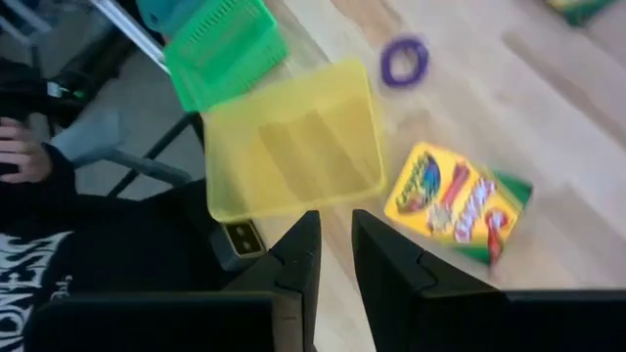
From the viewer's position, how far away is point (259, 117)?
0.37 meters

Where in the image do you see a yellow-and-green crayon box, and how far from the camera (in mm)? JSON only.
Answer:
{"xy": [455, 204], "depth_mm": 261}

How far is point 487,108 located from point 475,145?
3.5 cm

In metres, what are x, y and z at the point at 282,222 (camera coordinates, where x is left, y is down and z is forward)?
(0.034, 0.056, 0.365)

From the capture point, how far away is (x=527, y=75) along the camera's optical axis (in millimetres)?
275

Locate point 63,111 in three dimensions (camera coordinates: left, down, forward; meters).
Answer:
(0.461, -0.114, 0.581)

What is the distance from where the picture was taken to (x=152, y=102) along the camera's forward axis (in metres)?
1.55

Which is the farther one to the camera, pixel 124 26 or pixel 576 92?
pixel 124 26

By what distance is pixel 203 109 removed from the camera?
38.6 cm

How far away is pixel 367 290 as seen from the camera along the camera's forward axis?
9.0 centimetres

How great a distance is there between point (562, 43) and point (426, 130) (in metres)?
0.13

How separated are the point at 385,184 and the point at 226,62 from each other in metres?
0.29

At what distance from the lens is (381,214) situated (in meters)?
0.31

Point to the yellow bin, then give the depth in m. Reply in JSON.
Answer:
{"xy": [292, 155], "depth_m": 0.372}

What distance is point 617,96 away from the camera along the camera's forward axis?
245 mm

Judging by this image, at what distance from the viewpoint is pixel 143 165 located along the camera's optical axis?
2.172 ft

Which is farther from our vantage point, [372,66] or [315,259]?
[372,66]

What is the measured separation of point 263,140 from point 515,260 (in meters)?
0.29

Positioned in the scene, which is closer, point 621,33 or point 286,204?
point 621,33
